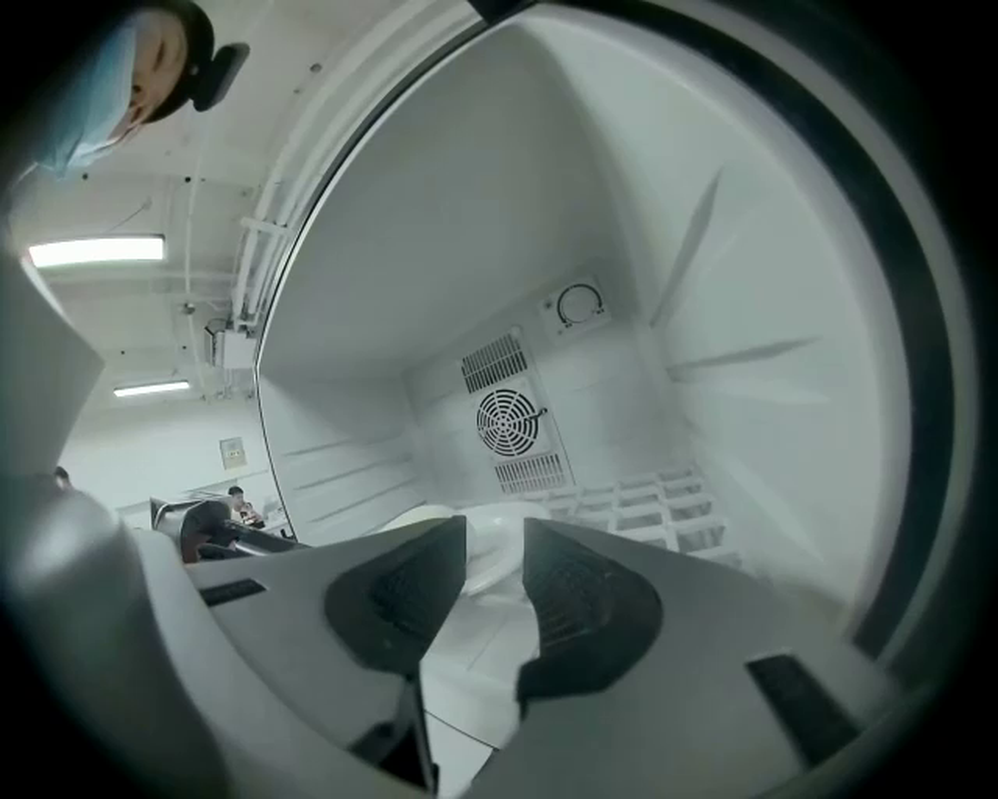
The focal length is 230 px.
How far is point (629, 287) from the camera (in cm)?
18.3
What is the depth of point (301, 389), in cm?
24.3
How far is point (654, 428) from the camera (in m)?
0.198
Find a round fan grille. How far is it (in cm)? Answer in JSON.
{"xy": [507, 417], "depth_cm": 26.9}
